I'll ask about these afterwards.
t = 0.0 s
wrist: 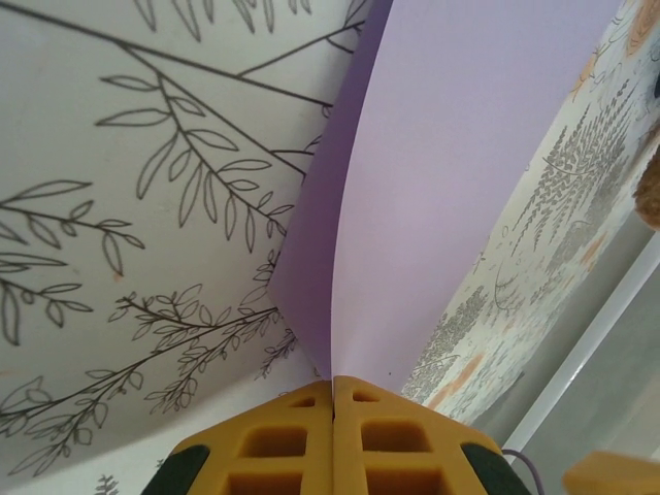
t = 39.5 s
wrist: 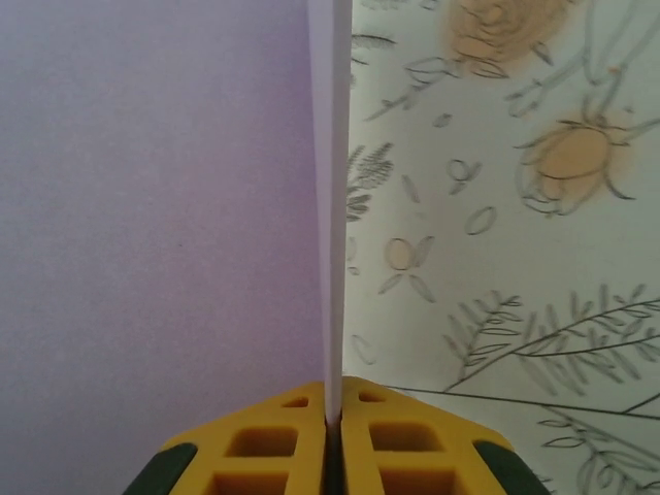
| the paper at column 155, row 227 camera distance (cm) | 11.2 |
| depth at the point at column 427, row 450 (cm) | 7.0 |
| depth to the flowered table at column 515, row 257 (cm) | 9.2 |
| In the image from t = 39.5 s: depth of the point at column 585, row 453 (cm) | 8.5 |
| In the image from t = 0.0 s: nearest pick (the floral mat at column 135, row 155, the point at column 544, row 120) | floral mat at column 135, row 155 |
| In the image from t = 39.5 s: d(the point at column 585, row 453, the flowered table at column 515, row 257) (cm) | 4.3 |
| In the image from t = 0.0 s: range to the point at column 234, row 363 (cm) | 9.0 |
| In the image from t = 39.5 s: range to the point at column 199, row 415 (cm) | 11.5 |
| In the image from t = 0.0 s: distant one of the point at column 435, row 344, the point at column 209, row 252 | point at column 435, row 344 |
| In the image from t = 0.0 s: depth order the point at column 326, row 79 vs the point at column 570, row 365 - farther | point at column 570, row 365 |
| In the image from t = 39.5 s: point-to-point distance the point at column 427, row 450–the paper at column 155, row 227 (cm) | 8.7 |
